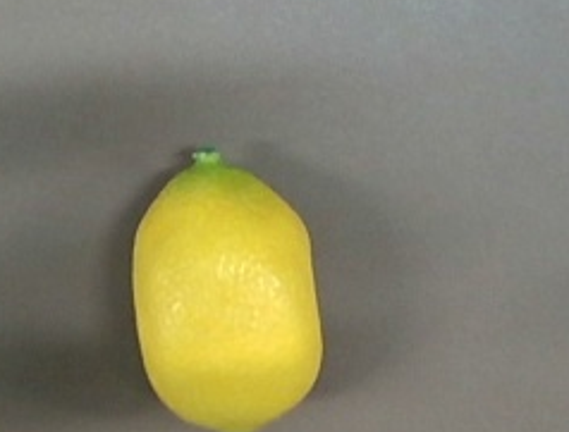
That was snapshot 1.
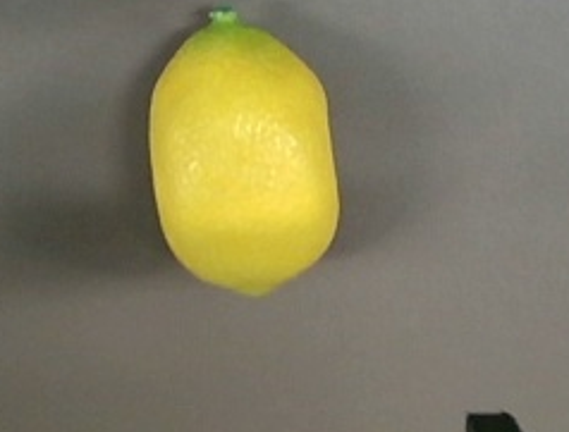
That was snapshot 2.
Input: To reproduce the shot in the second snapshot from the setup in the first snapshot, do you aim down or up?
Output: down
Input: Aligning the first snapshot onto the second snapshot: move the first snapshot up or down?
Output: up
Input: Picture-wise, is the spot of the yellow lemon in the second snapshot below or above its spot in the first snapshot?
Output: above
